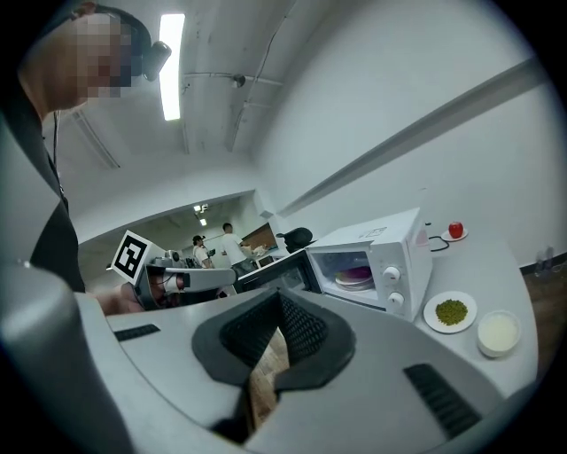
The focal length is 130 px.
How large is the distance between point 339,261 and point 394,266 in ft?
1.532

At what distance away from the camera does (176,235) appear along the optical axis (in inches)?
183.11

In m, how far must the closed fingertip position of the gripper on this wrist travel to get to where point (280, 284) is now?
0.499

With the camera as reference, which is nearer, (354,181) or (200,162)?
(354,181)

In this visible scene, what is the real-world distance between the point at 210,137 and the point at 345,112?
2506 millimetres

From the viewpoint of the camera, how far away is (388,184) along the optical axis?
41.53 inches

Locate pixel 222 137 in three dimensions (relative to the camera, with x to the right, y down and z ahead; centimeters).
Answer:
(-123.8, -181.7, 242.0)

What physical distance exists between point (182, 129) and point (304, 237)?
9.148 feet

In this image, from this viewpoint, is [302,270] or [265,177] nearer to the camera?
[302,270]

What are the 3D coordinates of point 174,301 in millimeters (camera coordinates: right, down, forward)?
(-163, 117, 154)

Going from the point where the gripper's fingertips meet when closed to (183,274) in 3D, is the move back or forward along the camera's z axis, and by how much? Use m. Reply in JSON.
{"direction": "forward", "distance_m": 0.045}

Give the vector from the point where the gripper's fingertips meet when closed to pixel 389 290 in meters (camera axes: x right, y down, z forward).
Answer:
(0.286, 0.119, 0.163)

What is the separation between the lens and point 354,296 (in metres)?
0.427

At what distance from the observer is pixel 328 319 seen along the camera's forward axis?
0.202 feet

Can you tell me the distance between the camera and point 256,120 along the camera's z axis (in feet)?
6.859

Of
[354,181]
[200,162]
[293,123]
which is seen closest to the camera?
[354,181]

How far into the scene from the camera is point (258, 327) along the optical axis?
0.079m

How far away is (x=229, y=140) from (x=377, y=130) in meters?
2.748

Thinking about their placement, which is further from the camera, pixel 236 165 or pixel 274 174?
pixel 236 165

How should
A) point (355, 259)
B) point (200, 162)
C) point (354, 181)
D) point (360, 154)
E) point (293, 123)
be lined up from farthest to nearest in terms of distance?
point (200, 162) → point (293, 123) → point (354, 181) → point (360, 154) → point (355, 259)

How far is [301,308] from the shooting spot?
7.6 cm

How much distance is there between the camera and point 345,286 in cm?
49.7

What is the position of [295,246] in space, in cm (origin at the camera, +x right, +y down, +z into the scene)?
(12.0, 19.9, 113.3)

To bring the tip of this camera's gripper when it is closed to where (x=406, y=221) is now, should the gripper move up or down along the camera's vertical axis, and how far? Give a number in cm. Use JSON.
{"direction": "up", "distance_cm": 6.0}

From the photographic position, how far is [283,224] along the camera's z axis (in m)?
2.800

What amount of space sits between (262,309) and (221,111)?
9.080ft

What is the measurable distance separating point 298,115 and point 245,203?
3.005m
